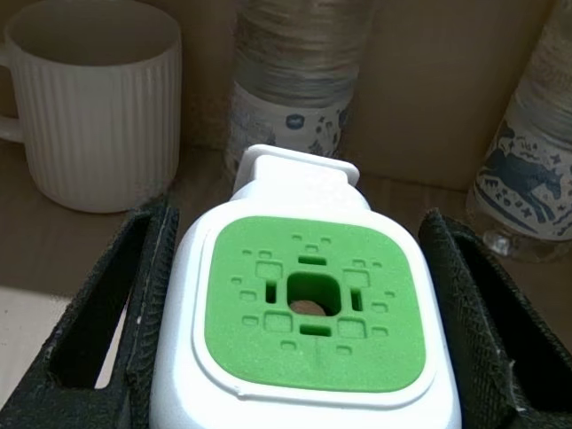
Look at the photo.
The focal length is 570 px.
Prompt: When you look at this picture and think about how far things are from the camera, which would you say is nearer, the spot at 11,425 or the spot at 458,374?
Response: the spot at 11,425

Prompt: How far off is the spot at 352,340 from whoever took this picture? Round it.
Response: ~8 centimetres

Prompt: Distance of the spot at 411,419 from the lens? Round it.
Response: ~8 centimetres

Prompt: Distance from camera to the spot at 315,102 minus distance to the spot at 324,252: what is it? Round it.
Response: ~20 centimetres

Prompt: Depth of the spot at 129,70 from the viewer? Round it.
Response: ~28 centimetres

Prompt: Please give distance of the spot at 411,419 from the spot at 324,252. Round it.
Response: ~3 centimetres

